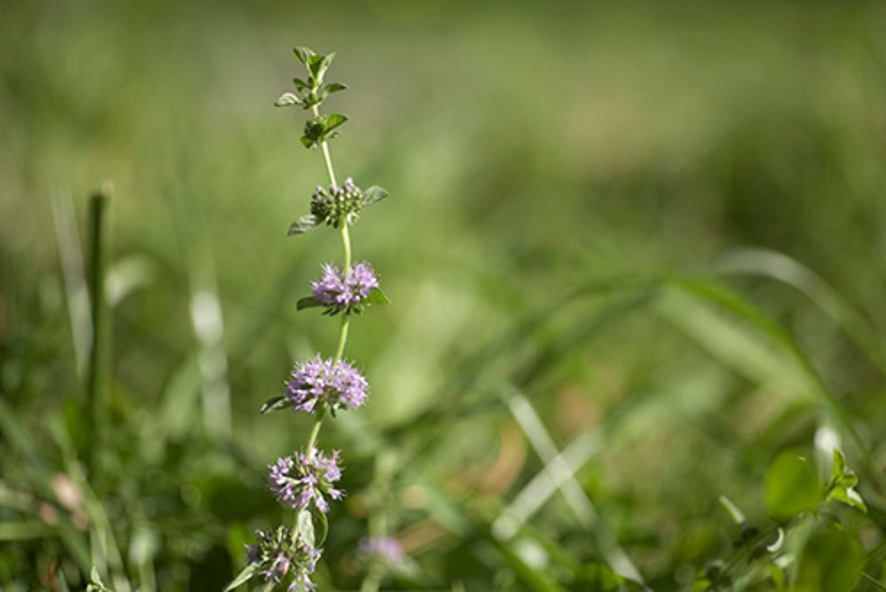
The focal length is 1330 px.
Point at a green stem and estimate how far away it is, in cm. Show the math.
Location: (98, 327)
Edge pixels: (94, 475), (98, 192)
Size in pixels = √((98 - 94)² + (475 - 192)²) = 283 px
True size ≈ 6.4 cm
Distance from the camera = focal length · true size / size in pixels = 1330 · 6.4 / 283 = 30.1 cm
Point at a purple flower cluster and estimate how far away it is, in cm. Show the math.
Location: (326, 385)
Edge pixels: (286, 385), (367, 385)
Size in pixels = 367 - 286 = 81 px
True size ≈ 1.3 cm
Distance from the camera = focal length · true size / size in pixels = 1330 · 1.3 / 81 = 21.3 cm
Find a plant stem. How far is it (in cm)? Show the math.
Location: (346, 268)
Edge pixels: (296, 527), (318, 109)
Size in pixels = √((318 - 296)² + (527 - 109)²) = 419 px
True size ≈ 6.8 cm
Distance from the camera = focal length · true size / size in pixels = 1330 · 6.8 / 419 = 21.6 cm
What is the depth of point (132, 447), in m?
0.344
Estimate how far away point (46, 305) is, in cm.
39.3
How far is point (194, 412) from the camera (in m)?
0.381
